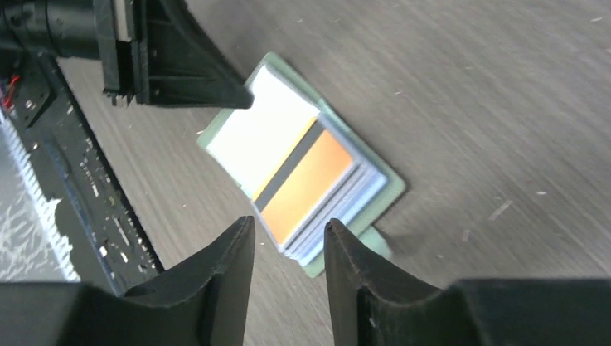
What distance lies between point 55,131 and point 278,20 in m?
0.323

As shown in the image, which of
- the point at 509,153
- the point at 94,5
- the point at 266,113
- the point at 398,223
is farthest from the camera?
the point at 266,113

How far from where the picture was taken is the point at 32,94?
0.446m

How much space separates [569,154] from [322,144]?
0.152 meters

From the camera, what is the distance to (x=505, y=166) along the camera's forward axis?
23.4cm

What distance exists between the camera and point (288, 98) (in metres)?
0.280

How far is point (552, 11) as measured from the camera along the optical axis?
9.04 inches

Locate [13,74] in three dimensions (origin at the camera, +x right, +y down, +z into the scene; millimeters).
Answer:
(-383, -130, 457)

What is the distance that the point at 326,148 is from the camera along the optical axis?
255 millimetres

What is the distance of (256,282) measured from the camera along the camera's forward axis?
302mm

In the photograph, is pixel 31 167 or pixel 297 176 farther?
pixel 31 167

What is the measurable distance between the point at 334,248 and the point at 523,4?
22.4 centimetres

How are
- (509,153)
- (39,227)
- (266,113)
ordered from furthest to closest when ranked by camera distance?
(39,227), (266,113), (509,153)

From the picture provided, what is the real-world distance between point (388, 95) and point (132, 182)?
0.274 m

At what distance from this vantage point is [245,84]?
11.41 inches

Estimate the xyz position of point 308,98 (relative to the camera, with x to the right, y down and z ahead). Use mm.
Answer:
(2, -58, 284)

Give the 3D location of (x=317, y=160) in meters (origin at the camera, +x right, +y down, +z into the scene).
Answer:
(0.008, -0.009, 0.258)

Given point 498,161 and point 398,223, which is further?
point 398,223

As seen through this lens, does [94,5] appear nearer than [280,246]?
Yes

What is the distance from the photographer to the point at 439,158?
0.821ft

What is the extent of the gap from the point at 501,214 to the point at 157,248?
0.303 metres

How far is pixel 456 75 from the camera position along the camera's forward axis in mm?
250

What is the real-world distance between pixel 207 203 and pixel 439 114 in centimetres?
21.1
